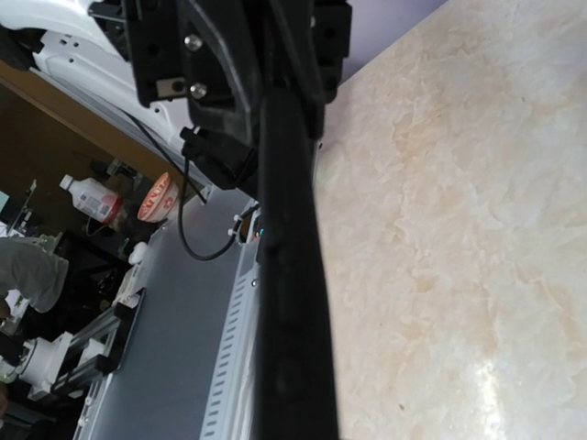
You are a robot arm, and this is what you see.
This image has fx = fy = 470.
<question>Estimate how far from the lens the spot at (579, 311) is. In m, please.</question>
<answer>That's 0.230 metres.</answer>
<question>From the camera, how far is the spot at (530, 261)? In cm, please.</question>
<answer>The spot at (530, 261) sits about 27.2 centimetres away.</answer>
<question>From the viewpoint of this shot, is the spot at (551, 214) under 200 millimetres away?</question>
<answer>Nope</answer>
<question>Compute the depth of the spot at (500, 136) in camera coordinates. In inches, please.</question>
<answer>Its depth is about 13.8 inches.</answer>
